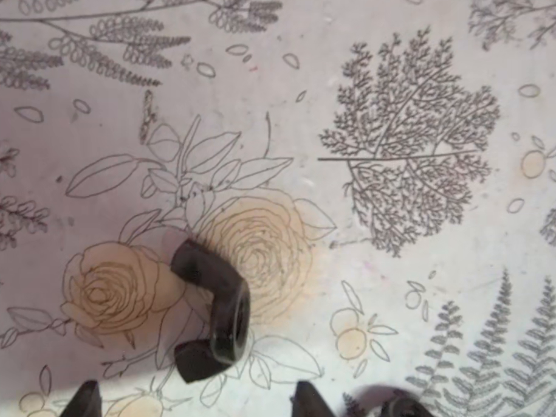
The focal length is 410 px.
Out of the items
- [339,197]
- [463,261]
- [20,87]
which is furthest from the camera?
[463,261]

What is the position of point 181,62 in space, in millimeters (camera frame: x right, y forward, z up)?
(-26, 105, 37)

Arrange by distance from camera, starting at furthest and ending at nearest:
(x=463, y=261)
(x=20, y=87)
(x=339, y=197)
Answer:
(x=463, y=261) → (x=339, y=197) → (x=20, y=87)

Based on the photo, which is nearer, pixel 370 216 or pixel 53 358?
pixel 53 358

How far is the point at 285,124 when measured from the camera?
11.9cm

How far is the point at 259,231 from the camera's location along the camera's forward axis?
124mm

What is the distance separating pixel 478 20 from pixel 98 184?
122 mm

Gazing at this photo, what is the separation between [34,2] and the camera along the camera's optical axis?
0.088 m

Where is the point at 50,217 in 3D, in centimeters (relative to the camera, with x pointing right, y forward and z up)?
(-6.2, 10.1, -0.3)

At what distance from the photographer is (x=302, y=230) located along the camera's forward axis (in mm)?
129

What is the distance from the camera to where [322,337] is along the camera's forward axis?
14.0 cm

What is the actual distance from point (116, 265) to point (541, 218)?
142 mm

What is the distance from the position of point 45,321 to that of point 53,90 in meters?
0.060

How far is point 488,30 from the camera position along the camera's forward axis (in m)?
0.136

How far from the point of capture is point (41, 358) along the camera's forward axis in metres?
0.109

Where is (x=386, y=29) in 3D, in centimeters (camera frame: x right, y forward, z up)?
(3.0, 12.4, 4.9)

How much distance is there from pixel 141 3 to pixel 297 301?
9.4 centimetres

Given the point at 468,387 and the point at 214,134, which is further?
the point at 468,387

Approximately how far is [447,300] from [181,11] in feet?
0.402

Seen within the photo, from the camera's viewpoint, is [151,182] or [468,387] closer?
[151,182]

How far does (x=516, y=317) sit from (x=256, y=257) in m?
0.099

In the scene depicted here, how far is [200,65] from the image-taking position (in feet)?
0.351

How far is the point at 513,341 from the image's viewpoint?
0.168 m
